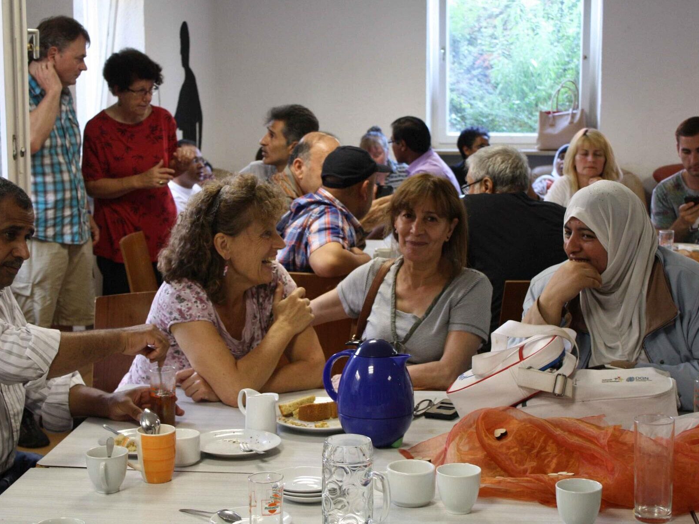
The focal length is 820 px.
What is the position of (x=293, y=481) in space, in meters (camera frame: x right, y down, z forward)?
(-0.10, 0.40, 1.46)

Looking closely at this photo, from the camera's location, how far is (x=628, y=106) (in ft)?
24.2

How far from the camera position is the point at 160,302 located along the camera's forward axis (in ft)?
7.15

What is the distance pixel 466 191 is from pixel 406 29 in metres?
4.18

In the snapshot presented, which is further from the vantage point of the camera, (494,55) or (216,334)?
(494,55)

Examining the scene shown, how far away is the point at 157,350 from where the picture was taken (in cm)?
194

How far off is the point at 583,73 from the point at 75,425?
6536mm

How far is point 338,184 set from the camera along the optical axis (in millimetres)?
3430

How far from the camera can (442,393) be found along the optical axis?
212 cm

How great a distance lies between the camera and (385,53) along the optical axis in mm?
7606

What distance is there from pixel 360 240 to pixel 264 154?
45.2 inches

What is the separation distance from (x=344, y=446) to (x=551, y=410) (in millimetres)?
605

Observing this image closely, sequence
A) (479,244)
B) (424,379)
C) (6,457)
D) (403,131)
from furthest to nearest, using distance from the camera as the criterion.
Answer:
(403,131), (479,244), (424,379), (6,457)

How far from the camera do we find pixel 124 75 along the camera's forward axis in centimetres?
398

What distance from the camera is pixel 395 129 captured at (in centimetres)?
595

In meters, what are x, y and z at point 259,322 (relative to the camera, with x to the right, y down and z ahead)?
(-0.26, 0.17, 2.33)

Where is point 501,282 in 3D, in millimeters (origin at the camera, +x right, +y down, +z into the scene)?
(584, 78, 3158)

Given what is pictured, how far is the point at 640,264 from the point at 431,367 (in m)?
0.63

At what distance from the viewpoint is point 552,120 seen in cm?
740

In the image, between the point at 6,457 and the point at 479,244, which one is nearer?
the point at 6,457

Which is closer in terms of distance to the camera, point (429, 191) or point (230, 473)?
point (230, 473)

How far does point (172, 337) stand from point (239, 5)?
604 cm

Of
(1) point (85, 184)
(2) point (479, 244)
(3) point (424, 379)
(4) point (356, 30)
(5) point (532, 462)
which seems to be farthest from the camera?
(4) point (356, 30)
